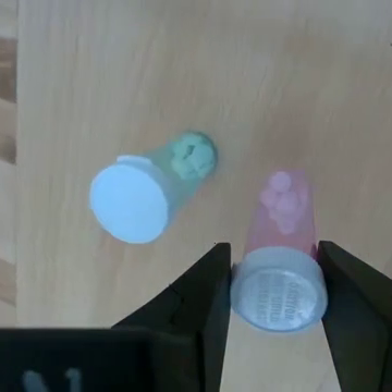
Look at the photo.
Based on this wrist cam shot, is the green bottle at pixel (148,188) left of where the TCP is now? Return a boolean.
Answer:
True
